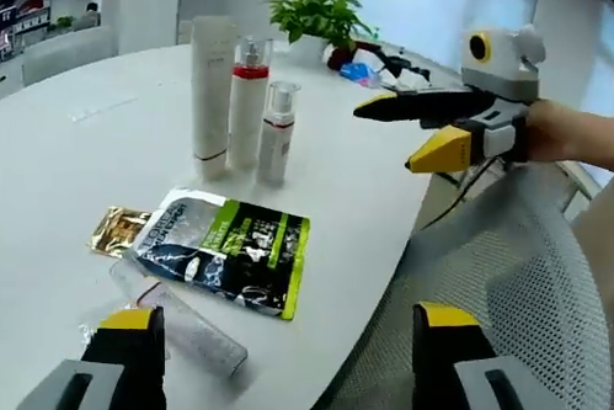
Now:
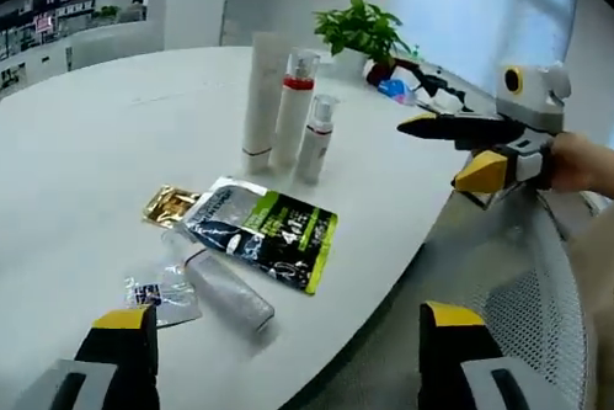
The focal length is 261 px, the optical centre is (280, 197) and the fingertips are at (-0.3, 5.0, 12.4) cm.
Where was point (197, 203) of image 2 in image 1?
[147, 224]
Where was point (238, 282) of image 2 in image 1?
[200, 319]
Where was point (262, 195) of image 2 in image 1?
[221, 205]
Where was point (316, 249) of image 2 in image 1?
[289, 264]
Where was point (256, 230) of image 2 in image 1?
[216, 250]
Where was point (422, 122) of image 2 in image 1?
[382, 103]
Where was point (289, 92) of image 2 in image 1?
[241, 83]
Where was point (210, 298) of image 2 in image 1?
[173, 341]
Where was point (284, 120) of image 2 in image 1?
[238, 115]
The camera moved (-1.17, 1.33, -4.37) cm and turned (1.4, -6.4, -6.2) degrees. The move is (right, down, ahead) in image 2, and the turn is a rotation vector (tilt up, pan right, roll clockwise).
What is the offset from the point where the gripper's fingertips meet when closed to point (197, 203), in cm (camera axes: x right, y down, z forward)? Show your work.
Same point in image 1: (147, 224)
Lens distortion: too large to triangulate
Depth ≈ 29.2 cm
Right of the camera ≈ -9.6 cm
Down from the camera ≈ 0.7 cm
Offset = (right, down, depth) - fingertips = (-9.6, 0.7, 29.2) - (-0.3, 5.0, 12.4) = (-9.3, -4.3, 16.8) cm
If I closed now, would that point be between the fingertips? no
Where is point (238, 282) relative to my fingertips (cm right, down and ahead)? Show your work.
Same point in image 1: (200, 319)
Lens distortion: too large to triangulate
Depth ≈ 20.1 cm
Right of the camera ≈ -3.4 cm
Down from the camera ≈ 6.8 cm
Offset = (right, down, depth) - fingertips = (-3.4, 6.8, 20.1) - (-0.3, 5.0, 12.4) = (-3.1, 1.8, 7.7) cm
If I closed now, would that point be between the fingertips? no
